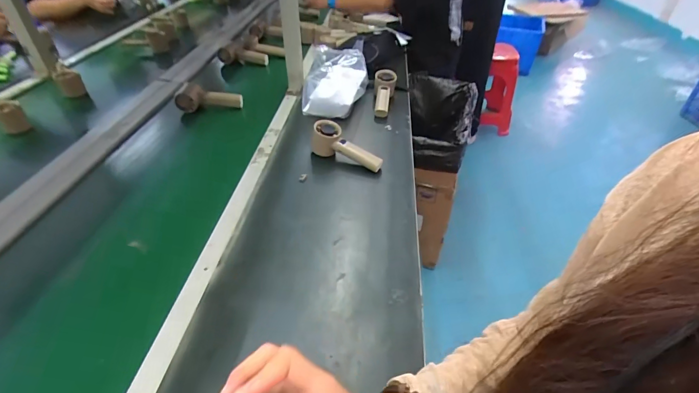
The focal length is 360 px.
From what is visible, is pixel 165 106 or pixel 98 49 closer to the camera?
pixel 165 106

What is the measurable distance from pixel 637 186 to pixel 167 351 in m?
0.50

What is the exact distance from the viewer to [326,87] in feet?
2.75

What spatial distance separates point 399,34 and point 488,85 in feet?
4.02

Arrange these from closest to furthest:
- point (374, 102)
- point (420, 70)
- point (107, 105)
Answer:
point (374, 102) < point (420, 70) < point (107, 105)

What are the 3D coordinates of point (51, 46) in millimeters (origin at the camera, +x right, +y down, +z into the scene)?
(-845, -424, 1008)

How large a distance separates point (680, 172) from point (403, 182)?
51.0 centimetres

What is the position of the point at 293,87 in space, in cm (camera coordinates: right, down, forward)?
(-14.9, -28.9, 94.2)

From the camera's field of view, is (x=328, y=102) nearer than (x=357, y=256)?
No

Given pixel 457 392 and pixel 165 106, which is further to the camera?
pixel 165 106

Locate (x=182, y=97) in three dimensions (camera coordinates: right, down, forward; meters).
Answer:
(-0.389, -0.231, 0.827)

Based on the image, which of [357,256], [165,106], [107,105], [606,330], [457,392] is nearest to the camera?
[606,330]

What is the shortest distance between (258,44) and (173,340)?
3.016 feet

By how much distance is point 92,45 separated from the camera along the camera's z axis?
1.33 meters

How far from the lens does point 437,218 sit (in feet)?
4.21

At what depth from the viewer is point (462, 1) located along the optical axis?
4.538 feet

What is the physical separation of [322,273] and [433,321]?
1.05m

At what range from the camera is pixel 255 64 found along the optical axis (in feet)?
3.48

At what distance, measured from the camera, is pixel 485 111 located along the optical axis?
2303 millimetres

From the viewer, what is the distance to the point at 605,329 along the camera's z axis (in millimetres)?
189

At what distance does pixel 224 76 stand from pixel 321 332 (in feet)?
2.87

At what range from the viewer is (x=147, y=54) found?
1122 millimetres

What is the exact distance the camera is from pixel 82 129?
3.642 ft
